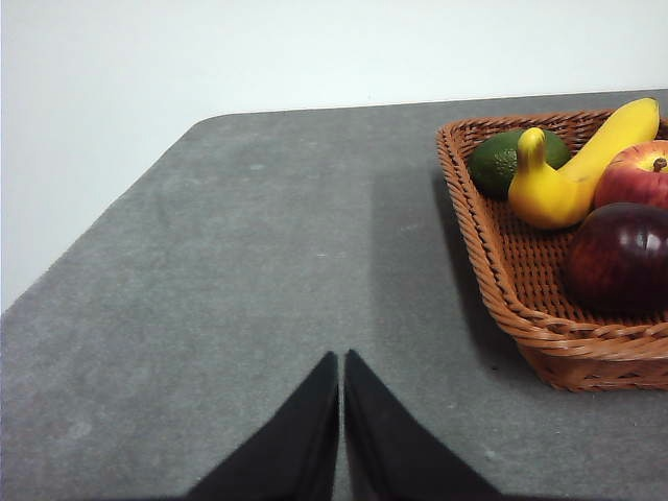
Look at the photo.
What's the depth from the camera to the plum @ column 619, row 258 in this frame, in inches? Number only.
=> 10.0
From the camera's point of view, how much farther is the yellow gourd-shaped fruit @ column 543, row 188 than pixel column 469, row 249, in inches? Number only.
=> 1.7
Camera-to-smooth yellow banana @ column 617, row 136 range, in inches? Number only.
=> 14.3
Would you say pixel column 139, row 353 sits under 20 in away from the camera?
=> Yes.
